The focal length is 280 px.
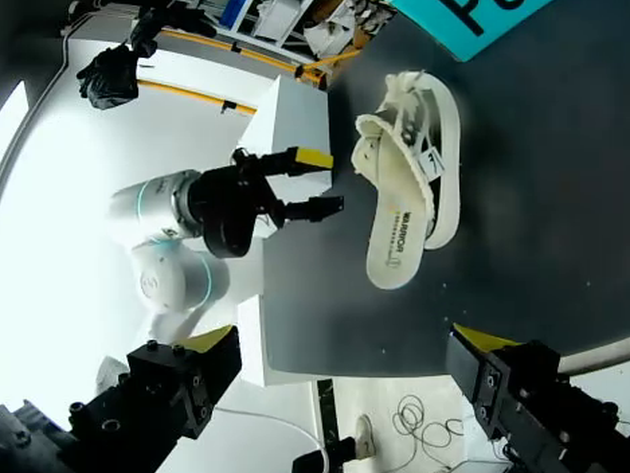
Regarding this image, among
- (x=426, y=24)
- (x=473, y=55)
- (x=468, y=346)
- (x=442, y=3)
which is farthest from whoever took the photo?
(x=473, y=55)

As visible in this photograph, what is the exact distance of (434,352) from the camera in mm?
315

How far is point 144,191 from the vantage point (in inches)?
14.07

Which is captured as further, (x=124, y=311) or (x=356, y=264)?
(x=124, y=311)

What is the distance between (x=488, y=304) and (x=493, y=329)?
0.098ft

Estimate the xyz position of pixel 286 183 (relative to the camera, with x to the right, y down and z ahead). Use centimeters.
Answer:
(-5.9, -10.9, 57.7)

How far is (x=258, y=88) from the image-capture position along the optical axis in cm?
206.8

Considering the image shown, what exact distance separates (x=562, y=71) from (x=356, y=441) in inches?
71.94

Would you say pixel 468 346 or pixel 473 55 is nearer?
pixel 468 346

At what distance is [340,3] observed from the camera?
1746 mm

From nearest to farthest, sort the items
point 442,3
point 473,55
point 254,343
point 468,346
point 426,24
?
1. point 468,346
2. point 442,3
3. point 426,24
4. point 473,55
5. point 254,343

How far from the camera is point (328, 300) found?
0.542 meters

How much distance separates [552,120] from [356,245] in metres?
0.365

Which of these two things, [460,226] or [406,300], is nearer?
[460,226]

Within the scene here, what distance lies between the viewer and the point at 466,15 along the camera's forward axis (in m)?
0.238

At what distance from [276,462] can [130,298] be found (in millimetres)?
1366

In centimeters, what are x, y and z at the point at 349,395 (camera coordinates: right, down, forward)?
(19.6, 100.4, 157.9)

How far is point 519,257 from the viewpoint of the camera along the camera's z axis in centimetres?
23.8

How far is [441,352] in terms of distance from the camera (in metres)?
0.305

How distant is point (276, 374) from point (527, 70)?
1397 mm

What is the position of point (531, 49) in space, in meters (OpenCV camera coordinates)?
(0.262, -0.238, 0.217)

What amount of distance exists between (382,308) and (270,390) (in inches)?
59.35

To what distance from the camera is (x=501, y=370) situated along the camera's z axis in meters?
0.062
